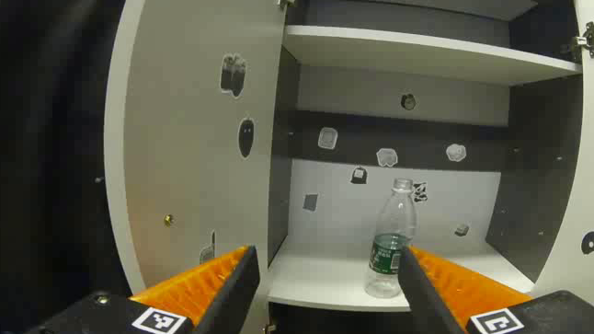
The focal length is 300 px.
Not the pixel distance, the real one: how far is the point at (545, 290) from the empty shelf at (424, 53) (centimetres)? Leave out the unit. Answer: 49.4
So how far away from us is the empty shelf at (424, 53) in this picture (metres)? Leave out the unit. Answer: 0.380
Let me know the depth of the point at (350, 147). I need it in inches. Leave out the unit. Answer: 24.5
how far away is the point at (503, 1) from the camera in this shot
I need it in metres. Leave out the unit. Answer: 0.381
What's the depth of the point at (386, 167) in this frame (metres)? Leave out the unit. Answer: 0.619
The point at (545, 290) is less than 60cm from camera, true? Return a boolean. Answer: True
